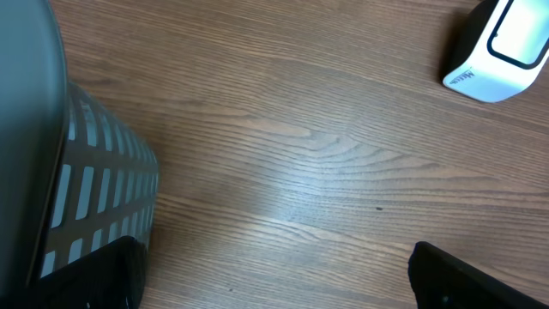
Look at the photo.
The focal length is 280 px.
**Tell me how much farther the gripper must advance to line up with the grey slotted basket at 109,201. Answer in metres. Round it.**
about 0.08 m

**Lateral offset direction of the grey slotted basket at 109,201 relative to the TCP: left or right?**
left

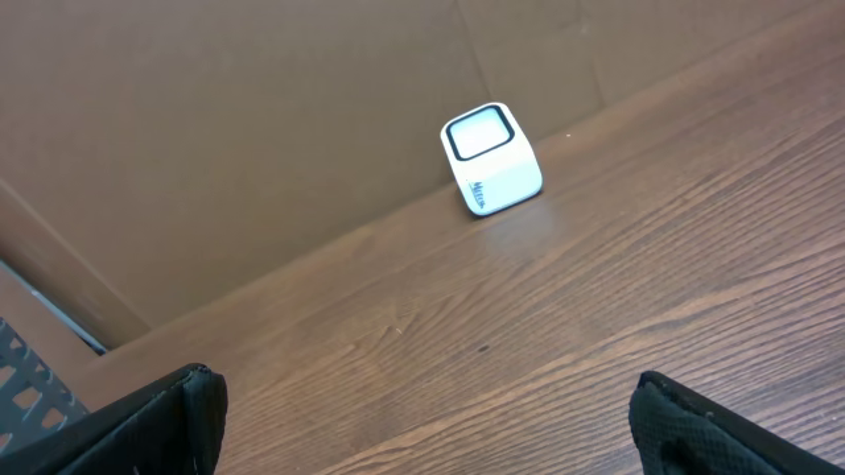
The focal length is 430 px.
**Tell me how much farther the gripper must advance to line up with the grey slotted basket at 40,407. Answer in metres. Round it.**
about 0.12 m

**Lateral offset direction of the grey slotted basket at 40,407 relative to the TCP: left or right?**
left

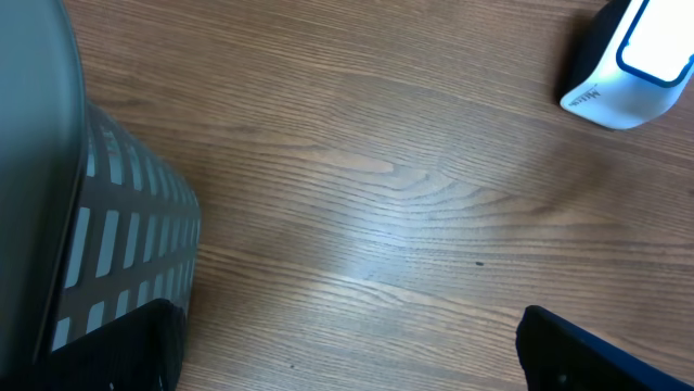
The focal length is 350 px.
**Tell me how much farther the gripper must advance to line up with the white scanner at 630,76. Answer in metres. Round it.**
about 0.28 m

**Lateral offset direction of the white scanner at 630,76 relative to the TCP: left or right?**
right

